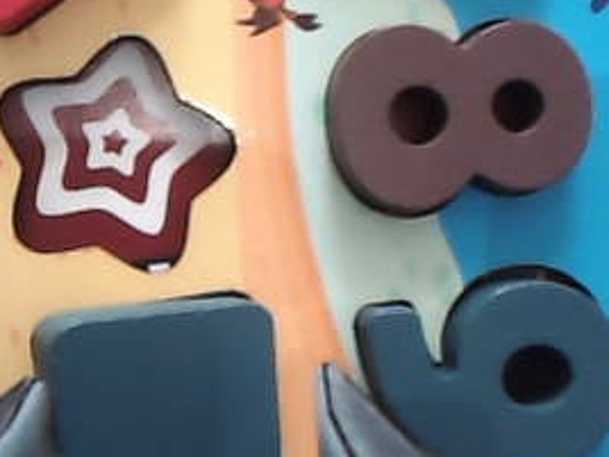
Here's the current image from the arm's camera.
As the crow flies, the cube @ (162, 424) to the empty star cut-out @ (114, 160) is 40 mm.
Measured in 3D, the distance from the spot at pixel (360, 376) to the spot at pixel (32, 196) is 56 mm.
The empty star cut-out @ (114, 160) appears at a camera distance of 154 mm.
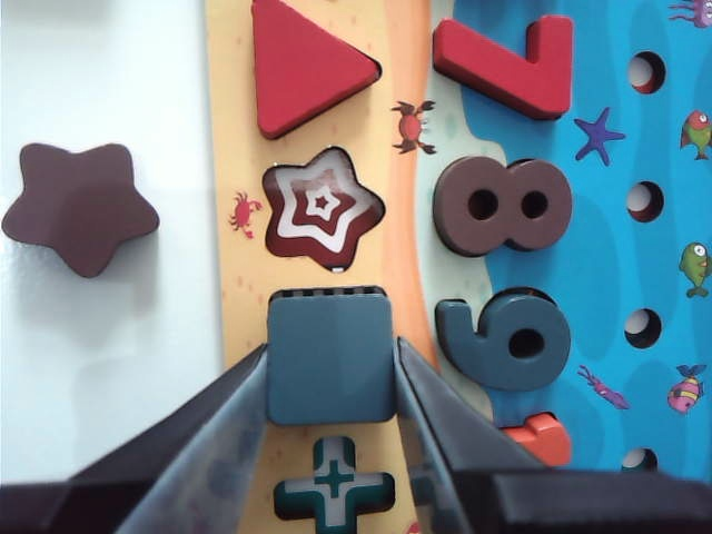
As the crow flies, the star-shaped striped cut-out @ (322, 209) to the spot at pixel (172, 112) is 47 mm.
Measured in 3D, the distance from the spot at pixel (544, 177) to the spot at pixel (266, 126) is 77 mm.
The star-shaped striped cut-out @ (322, 209) appears at a camera distance of 145 mm.
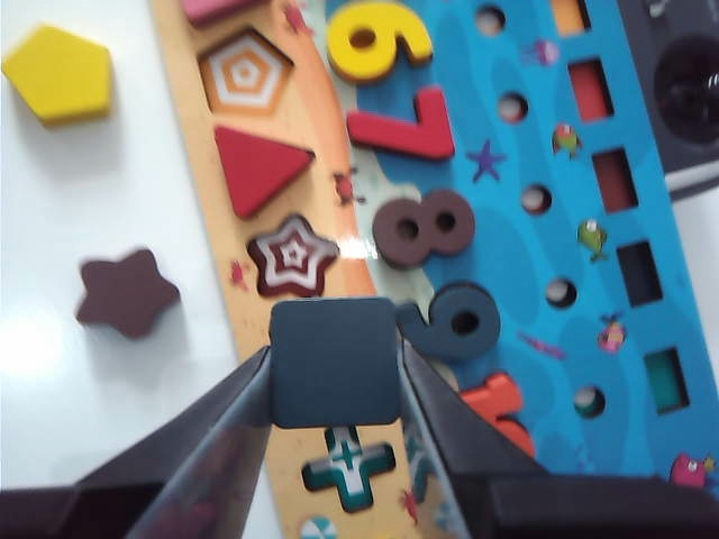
As the crow flies, the cube @ (334, 362) to the spot at pixel (203, 299) is 89 mm.
Measured in 3D, the distance from the spot at pixel (693, 186) to the spot at pixel (357, 51) is 164 mm.
The cube @ (334, 362) appears at a camera distance of 125 mm.
